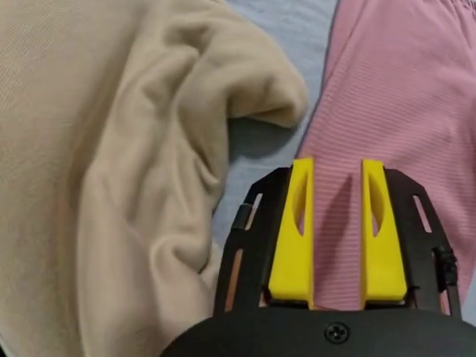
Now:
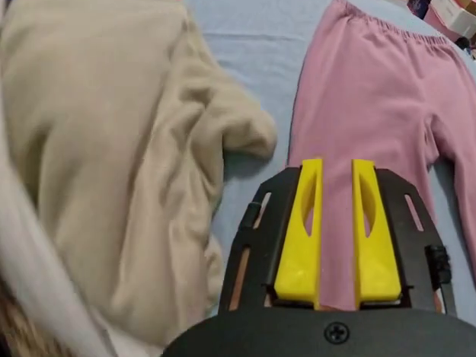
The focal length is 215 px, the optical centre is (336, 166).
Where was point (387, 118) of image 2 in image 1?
[440, 89]
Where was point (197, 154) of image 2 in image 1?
[188, 125]
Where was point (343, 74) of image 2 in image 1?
[388, 26]
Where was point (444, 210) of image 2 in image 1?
out of view
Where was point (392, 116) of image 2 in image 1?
[445, 87]
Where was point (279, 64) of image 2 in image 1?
[306, 3]
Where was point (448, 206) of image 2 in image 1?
out of view
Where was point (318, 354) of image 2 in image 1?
on the gripper
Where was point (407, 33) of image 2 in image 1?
out of view
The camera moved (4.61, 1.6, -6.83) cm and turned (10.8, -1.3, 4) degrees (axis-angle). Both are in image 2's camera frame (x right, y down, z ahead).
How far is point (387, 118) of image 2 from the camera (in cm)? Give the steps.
Same point in image 1: (440, 89)
Lens distortion: too large to triangulate
Depth ≈ 30.1 cm
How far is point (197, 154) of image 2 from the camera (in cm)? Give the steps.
Same point in image 1: (188, 125)
Lens distortion: too large to triangulate
Depth ≈ 19.6 cm
